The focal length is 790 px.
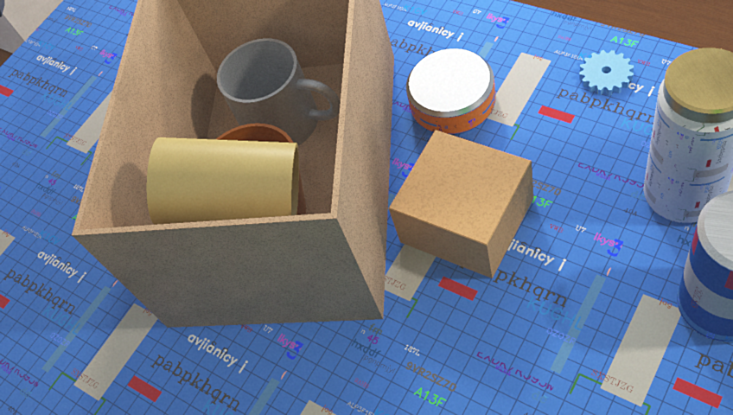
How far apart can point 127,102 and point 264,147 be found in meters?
0.144

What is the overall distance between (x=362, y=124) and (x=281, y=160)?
0.087 meters

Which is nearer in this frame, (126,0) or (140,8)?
(140,8)

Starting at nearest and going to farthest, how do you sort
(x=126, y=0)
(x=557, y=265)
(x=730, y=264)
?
1. (x=730, y=264)
2. (x=557, y=265)
3. (x=126, y=0)

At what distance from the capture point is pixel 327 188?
0.762 metres

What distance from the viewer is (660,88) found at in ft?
1.922

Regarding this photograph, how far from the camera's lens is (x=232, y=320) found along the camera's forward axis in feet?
2.294

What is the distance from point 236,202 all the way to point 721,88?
35.6 cm

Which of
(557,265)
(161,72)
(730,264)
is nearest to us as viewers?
(730,264)

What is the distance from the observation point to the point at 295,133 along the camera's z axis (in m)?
0.782

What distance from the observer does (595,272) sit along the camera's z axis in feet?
2.177

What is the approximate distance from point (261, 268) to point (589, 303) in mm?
269

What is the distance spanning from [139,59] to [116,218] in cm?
15.0

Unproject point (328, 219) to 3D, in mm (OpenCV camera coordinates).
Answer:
(-26, 8, 542)

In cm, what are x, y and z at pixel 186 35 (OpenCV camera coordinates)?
(-18.1, -17.2, 79.4)

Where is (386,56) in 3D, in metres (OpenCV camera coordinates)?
(0.020, -0.150, 0.791)

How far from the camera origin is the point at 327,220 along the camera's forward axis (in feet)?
1.781

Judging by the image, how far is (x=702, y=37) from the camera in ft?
5.097

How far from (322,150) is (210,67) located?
0.168 meters

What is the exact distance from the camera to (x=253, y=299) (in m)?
0.660

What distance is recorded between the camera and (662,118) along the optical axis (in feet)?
1.912

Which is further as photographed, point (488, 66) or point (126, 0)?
point (126, 0)

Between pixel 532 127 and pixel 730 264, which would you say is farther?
pixel 532 127
